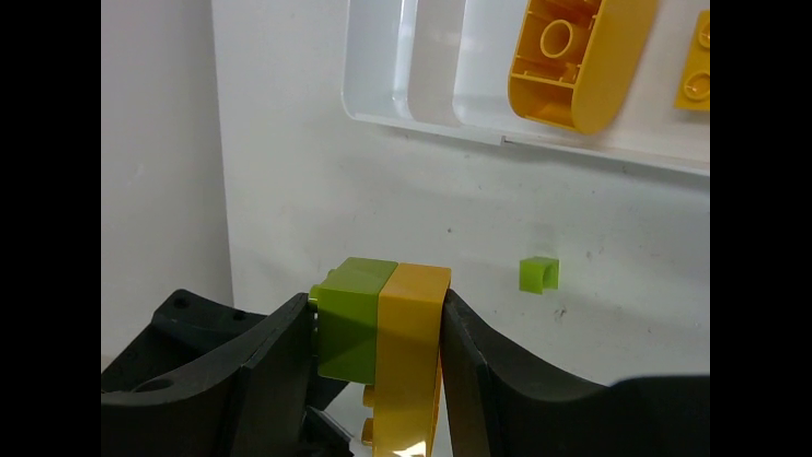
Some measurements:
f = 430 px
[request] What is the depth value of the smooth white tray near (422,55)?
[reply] 0.234 metres
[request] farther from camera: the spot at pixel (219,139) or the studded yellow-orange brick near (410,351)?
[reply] the spot at pixel (219,139)
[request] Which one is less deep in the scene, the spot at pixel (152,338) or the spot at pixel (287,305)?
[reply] the spot at pixel (287,305)
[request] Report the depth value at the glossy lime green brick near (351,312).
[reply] 0.128 metres
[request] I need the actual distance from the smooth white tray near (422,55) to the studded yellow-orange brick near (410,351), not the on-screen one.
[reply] 0.167 metres
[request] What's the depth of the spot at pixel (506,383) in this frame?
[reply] 0.070 metres
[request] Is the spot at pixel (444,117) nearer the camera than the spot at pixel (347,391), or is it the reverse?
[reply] the spot at pixel (444,117)
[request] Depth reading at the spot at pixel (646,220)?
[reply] 0.187 metres
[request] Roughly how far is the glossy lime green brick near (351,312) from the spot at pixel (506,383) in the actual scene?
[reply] 0.067 metres
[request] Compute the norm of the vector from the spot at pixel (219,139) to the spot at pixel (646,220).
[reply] 0.654 metres
